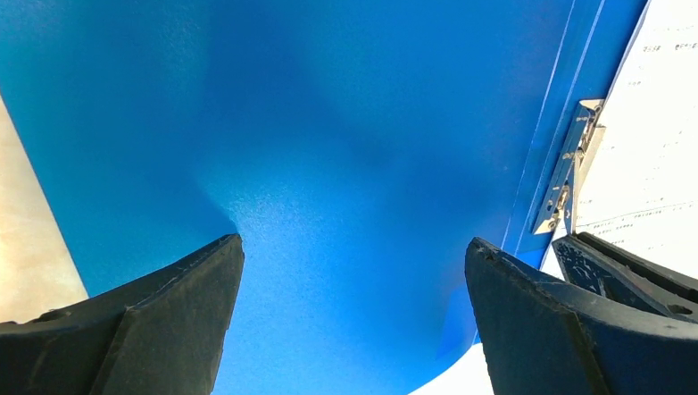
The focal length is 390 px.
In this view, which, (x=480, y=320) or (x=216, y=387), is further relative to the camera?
(x=216, y=387)

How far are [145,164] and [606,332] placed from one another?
6.48 inches

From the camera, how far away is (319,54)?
16.3 centimetres

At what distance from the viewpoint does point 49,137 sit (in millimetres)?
144

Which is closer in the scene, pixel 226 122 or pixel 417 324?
pixel 226 122

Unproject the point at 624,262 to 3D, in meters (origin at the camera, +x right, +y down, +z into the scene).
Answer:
(0.161, 0.038, 0.222)

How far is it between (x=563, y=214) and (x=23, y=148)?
0.991 feet

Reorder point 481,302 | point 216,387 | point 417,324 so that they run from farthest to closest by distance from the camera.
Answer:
point 417,324 → point 216,387 → point 481,302

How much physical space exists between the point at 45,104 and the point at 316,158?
0.351 feet

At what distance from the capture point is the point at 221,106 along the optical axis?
159mm

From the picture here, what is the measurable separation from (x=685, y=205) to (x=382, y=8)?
33.4 cm

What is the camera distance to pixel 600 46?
21.0cm

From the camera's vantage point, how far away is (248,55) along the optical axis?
0.502 feet

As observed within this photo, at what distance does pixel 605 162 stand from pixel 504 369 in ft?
0.69

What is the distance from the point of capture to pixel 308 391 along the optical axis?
27.8 cm

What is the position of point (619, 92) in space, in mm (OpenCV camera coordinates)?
(163, -63, 229)

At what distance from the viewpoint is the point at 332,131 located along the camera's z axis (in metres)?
0.18

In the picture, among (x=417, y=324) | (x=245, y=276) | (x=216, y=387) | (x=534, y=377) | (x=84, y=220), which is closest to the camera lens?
(x=534, y=377)

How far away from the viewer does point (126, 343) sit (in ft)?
0.25

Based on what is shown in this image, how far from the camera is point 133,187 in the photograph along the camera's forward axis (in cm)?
16.3

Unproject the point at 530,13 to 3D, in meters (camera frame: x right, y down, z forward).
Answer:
(0.088, -0.089, 0.186)

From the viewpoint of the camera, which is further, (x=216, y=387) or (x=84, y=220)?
(x=216, y=387)

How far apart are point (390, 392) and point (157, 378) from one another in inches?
10.74
